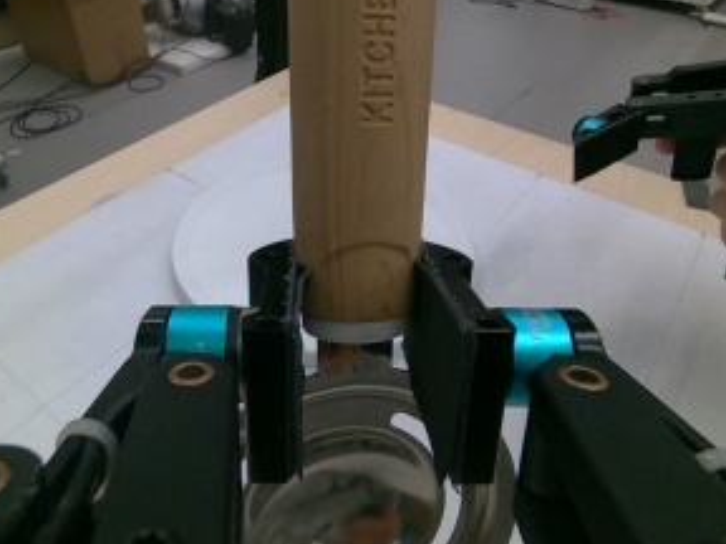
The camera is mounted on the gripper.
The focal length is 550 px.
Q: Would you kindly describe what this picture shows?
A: A black gripper with blue-green joints is positioned around an engraved wooden handle above a shiny metal object on a white-topped table, with another black device and part of a hand at the right and a box and cables on the floor behind.
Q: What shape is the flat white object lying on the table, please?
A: Round, like a disc.
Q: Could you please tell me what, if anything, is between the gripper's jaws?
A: The gripper's jaws are around a wooden handle with engraved lettering.
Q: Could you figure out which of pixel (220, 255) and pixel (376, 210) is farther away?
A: pixel (220, 255)
